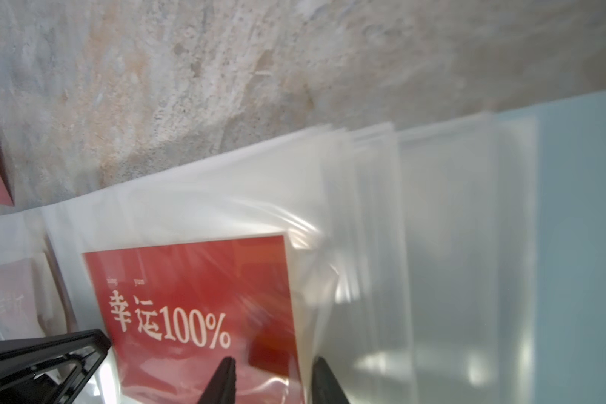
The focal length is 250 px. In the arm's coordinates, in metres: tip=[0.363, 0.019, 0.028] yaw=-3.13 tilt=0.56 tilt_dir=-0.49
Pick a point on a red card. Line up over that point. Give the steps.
Red card: at (194, 302)
Going straight down, the gripper lands at: (290, 355)
Error right in the image ≈ -0.052 m
Error up in the image ≈ 0.010 m
Image right, in the arm's axes = (cos(yaw), sin(yaw)) = (cos(-3.13), sin(-3.13)) = (-1.000, -0.012)
Image up, in the arm's axes = (-sin(yaw), cos(yaw)) = (0.012, -1.000)
Move = error right · image right + error up · image up = -0.052 · (-1.000, -0.012) + 0.010 · (0.012, -1.000) = (0.052, -0.009) m
Target = tip + move = (0.363, 0.019) + (0.052, -0.009) = (0.415, 0.010) m
Distance to move = √(0.052² + (-0.009)²) = 0.053 m
Lined up before moving (within 0.02 m)? 0.053 ≥ 0.02, so no
